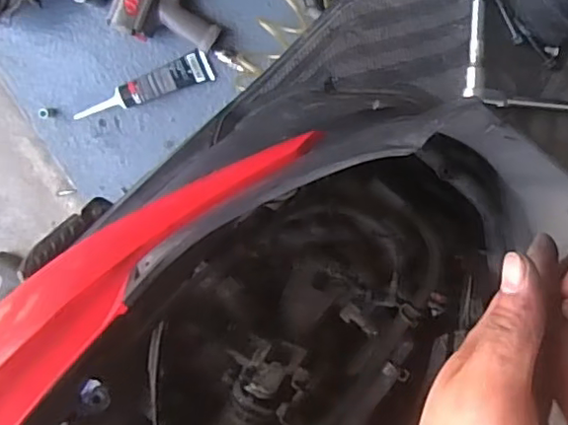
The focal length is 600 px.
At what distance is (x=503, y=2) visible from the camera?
0.670m

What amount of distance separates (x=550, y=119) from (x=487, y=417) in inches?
20.88

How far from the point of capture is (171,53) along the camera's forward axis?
1.009m

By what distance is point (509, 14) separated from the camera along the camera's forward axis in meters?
0.668

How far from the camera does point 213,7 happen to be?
981 millimetres

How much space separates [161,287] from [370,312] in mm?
208

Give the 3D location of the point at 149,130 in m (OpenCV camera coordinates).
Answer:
(-0.228, -0.148, 1.047)

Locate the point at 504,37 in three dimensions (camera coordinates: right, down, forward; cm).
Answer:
(26.2, -20.8, 66.7)

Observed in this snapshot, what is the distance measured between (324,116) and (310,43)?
0.144m

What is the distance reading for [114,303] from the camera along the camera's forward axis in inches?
14.93

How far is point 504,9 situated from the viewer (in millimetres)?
667

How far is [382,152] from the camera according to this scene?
1.198 ft

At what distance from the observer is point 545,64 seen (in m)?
0.671

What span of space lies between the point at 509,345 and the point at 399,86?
0.489 meters

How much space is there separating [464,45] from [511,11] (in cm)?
7.1

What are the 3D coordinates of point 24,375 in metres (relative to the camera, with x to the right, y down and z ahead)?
(-0.147, 0.089, 0.379)

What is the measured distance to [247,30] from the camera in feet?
3.205
